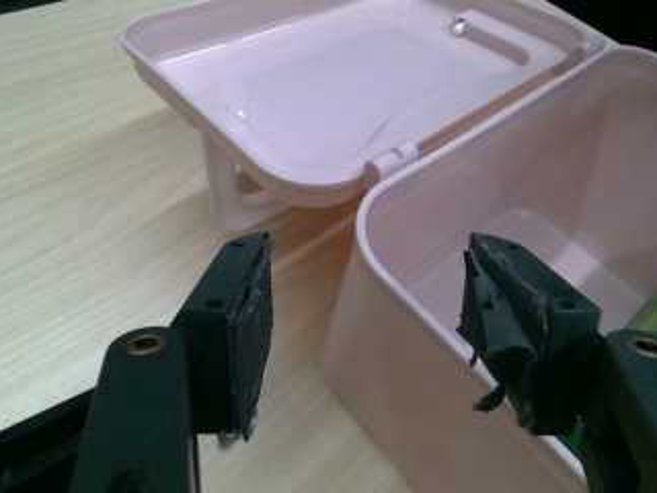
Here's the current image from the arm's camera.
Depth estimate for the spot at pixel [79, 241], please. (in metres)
0.267 m.
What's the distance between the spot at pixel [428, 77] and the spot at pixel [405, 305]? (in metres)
0.167 m.
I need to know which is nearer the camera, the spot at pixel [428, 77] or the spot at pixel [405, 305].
The spot at pixel [405, 305].
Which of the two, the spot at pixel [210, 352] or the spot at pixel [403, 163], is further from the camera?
The spot at pixel [403, 163].
